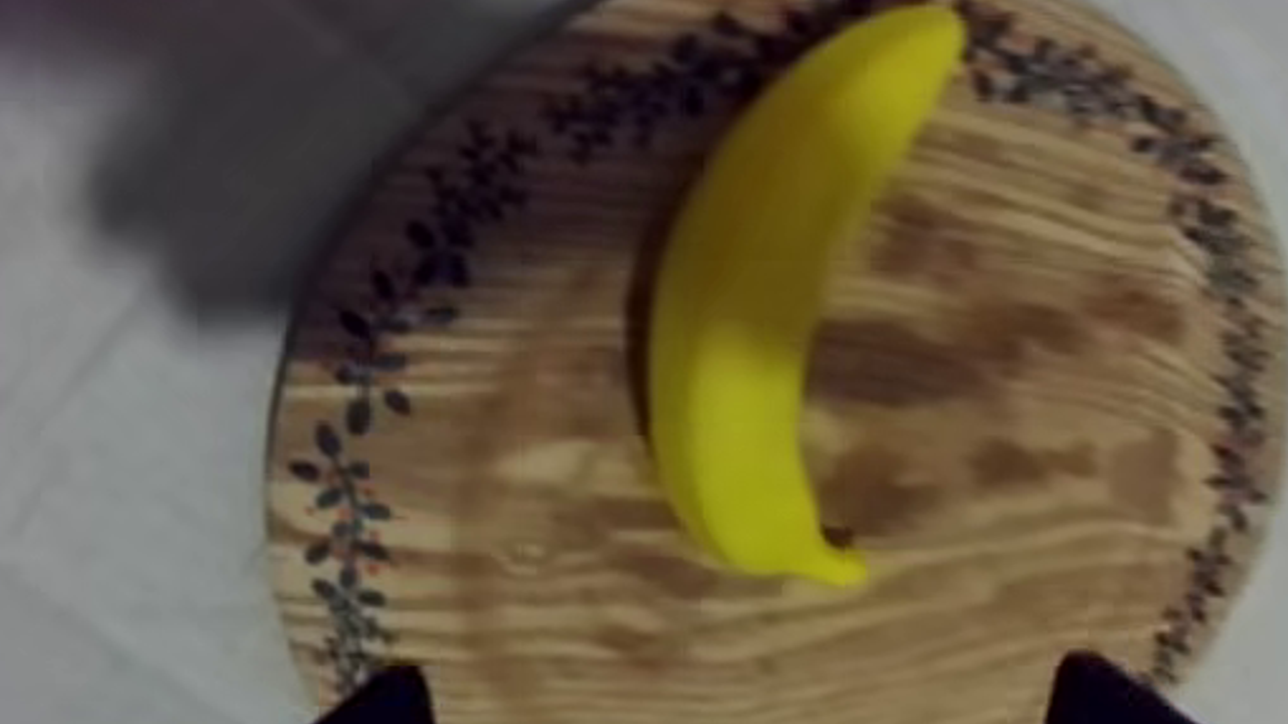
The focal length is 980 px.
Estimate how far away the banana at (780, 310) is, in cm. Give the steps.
Real size: about 13.0 cm
Opposite edges: (732, 567), (833, 35)
Apparent size = sqrt((833 - 732)^2 + (567 - 35)^2) = 542 px
Depth = focal length * real size / apparent size = 980 * 13.0 / 542 = 23.5 cm
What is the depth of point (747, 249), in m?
0.210
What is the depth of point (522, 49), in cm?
19.7
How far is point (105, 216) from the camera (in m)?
0.193
